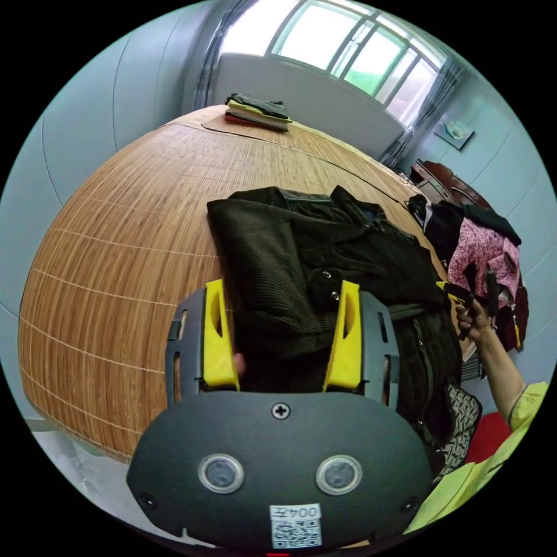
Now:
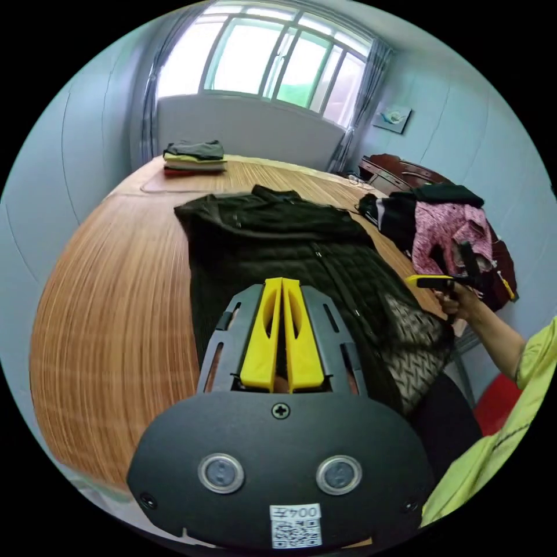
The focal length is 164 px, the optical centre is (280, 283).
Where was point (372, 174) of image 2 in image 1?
[422, 178]
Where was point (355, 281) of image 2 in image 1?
[405, 266]
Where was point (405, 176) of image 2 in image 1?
[453, 191]
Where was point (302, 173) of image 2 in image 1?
[358, 156]
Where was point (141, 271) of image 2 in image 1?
[201, 191]
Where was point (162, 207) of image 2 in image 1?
[225, 144]
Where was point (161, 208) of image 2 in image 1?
[224, 144]
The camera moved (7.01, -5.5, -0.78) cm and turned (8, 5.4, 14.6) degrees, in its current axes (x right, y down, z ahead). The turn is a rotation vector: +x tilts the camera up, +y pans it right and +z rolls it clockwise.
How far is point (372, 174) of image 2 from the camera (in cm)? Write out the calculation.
Match in image 1: (422, 178)
Lens distortion: too large to triangulate
Depth by eye ≈ 144.8 cm
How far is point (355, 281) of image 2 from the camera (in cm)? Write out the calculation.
Match in image 1: (405, 266)
Lens distortion: too large to triangulate
Depth by eye ≈ 33.8 cm
